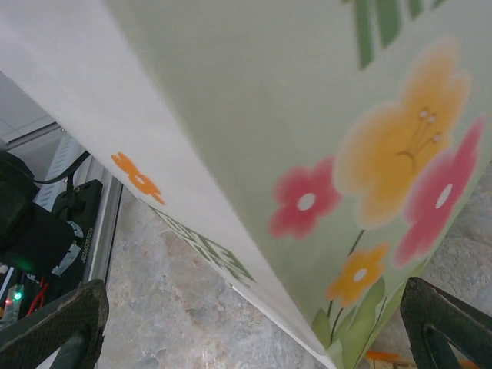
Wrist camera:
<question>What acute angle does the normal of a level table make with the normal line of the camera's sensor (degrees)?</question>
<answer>42°.</answer>
